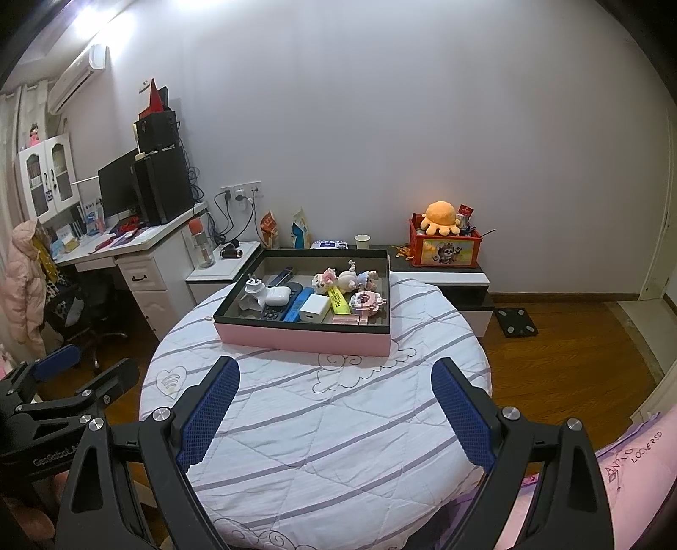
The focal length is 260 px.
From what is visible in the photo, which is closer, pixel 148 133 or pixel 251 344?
pixel 251 344

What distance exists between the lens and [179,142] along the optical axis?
1050 millimetres

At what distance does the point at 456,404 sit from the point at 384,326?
0.260 meters

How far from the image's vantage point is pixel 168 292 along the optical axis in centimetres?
106.2

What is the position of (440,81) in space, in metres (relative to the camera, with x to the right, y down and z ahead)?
(0.501, -0.976, 0.851)

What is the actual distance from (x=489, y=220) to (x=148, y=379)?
1.544 metres

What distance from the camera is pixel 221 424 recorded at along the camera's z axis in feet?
0.945

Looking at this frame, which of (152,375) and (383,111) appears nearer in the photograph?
(152,375)

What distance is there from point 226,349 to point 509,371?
1284 mm

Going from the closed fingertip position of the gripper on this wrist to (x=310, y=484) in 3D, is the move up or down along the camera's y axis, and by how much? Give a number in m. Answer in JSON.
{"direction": "down", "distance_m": 0.171}

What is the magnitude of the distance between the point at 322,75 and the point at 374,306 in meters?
1.142

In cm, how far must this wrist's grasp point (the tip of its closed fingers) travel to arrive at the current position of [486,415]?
7.8

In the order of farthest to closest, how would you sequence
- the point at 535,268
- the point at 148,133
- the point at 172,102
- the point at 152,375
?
the point at 535,268
the point at 172,102
the point at 148,133
the point at 152,375

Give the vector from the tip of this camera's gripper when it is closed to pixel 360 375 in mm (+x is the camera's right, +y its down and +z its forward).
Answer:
(36, 82, 219)

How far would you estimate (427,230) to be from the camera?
3.576ft

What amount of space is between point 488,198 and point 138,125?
1835mm

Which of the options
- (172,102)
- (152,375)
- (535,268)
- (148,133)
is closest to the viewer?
(152,375)

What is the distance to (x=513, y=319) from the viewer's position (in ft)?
4.347

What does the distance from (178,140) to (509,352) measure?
211.0 centimetres

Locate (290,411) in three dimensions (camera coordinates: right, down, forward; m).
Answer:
(-0.056, 0.156, 0.307)

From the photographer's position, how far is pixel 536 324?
127.2cm

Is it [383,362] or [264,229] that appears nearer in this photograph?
[383,362]

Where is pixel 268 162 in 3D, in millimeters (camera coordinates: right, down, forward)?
(-332, -650, 1191)

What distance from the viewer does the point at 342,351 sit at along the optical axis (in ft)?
1.241

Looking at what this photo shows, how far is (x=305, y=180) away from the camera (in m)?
1.233

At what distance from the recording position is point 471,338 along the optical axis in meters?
0.378

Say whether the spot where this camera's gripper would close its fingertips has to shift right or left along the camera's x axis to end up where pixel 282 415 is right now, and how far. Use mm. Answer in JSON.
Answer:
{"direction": "left", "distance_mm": 66}
